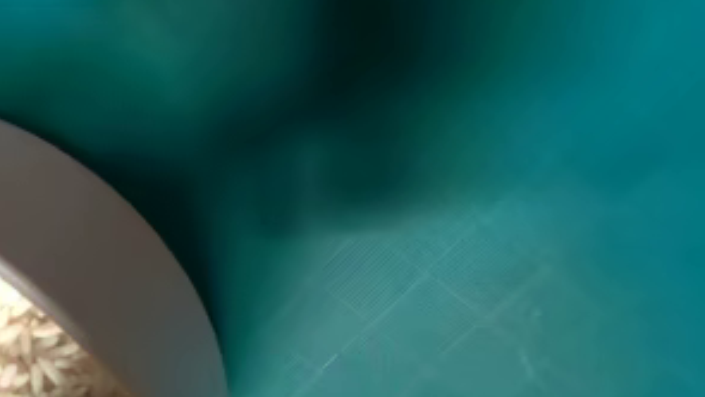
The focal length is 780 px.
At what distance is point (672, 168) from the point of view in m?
0.119

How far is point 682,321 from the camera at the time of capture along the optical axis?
0.423 feet

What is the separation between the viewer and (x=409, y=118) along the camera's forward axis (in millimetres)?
116

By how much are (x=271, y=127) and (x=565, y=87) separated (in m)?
0.042

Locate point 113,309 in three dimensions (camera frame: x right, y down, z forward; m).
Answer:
(-0.028, 0.013, 0.088)

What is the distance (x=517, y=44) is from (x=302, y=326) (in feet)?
0.185

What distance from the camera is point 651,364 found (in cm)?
13.2

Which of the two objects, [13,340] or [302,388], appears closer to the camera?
[13,340]

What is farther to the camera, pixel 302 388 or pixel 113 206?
pixel 302 388

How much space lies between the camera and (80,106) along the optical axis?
11.5 cm

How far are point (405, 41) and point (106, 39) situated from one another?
0.044 m

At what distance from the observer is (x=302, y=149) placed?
0.388ft

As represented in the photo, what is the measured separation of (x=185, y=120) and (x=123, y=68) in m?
0.012

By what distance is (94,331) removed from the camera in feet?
0.263

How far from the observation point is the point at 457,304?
128 millimetres

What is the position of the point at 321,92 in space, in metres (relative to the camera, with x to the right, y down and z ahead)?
(-0.005, -0.016, 0.114)

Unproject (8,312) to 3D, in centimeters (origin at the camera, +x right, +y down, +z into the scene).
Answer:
(-5.2, 1.7, 11.3)

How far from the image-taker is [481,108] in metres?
0.115

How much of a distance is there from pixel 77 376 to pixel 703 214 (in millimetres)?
96

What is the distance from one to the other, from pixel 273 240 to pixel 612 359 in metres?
0.058
